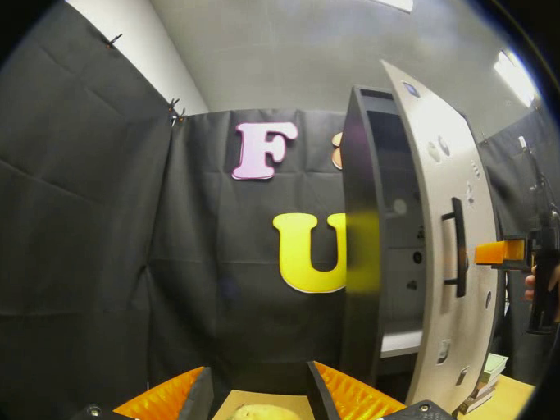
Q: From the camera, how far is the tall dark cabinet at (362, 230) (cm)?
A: around 56.2 centimeters
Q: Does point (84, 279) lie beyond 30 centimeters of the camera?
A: yes
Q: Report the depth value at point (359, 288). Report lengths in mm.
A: around 556 millimeters
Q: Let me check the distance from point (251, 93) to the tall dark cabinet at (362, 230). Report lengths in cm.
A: around 262.7 centimeters
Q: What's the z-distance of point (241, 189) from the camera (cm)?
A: around 104.3 centimeters
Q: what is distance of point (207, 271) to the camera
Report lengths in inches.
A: around 35.8 inches
